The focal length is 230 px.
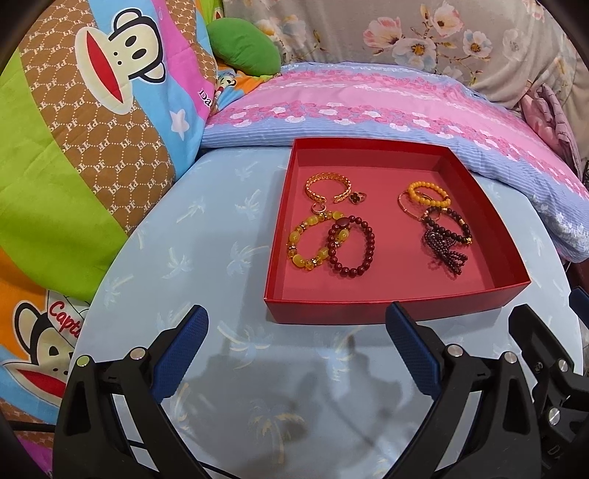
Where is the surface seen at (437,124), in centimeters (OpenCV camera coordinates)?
(30.6, -24.5, 36.7)

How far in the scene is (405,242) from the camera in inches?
8.82

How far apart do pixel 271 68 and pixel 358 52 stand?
0.443m

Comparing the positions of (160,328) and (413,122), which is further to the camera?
(413,122)

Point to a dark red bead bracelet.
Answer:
(353,247)

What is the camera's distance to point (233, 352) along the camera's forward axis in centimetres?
17.0

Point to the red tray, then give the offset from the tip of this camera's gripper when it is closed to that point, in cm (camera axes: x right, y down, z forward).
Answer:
(368, 312), offset (5.3, 1.7, 1.9)

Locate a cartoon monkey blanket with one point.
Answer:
(92, 129)

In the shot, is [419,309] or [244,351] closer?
[419,309]

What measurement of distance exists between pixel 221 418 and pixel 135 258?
21.7 cm

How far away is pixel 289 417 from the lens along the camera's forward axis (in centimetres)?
13.2

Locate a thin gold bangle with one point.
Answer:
(405, 206)

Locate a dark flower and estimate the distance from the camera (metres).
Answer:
(357, 196), 0.269 metres

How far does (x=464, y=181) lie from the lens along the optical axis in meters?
0.234

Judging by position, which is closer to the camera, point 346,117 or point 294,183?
point 294,183

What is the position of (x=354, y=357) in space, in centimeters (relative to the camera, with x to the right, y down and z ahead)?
(4.8, 9.5, 15.9)

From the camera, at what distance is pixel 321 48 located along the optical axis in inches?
30.16

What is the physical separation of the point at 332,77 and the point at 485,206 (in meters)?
0.672

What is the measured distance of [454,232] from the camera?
224mm

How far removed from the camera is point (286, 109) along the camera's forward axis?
421 millimetres

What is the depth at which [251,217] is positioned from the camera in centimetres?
27.4

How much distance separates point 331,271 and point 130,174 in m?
0.295

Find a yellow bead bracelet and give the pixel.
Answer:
(313, 240)
